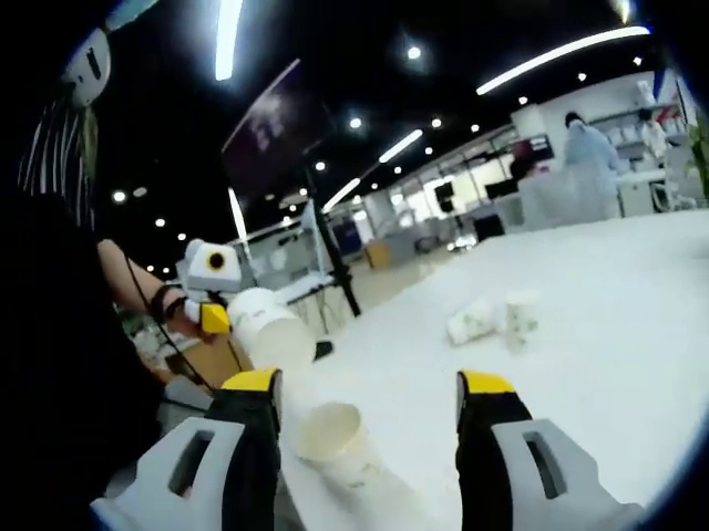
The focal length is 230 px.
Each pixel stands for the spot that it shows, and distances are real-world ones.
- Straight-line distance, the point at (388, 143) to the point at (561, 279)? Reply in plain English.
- It's about 4673mm.
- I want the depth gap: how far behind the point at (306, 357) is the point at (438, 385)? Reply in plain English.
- The point at (438, 385) sits 134mm further back.
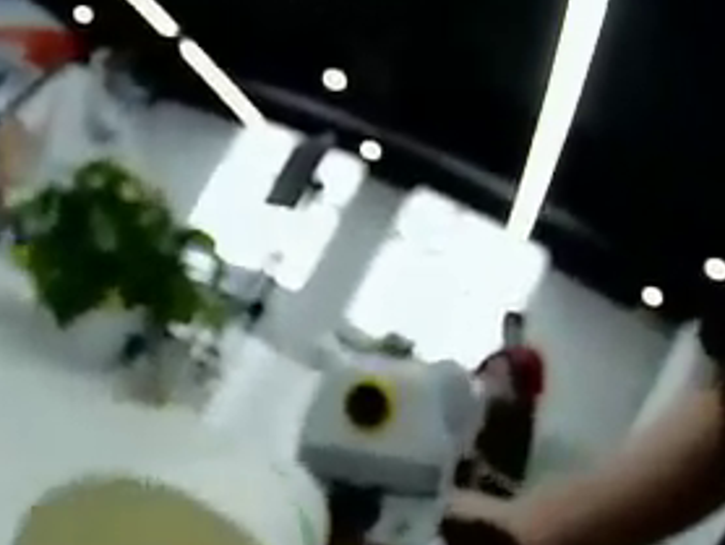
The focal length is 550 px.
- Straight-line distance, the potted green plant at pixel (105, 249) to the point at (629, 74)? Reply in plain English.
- It's about 3162mm.
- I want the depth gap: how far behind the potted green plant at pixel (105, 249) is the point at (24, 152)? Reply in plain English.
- The point at (24, 152) sits 534mm further back.
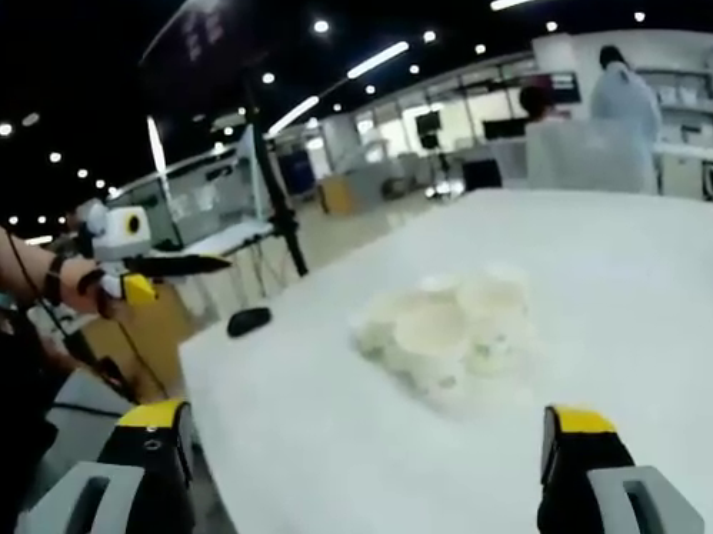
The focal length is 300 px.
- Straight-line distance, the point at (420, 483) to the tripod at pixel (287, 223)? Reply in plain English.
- It's about 740mm.
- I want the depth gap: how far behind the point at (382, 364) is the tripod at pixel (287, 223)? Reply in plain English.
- The tripod at pixel (287, 223) sits 466mm further back.
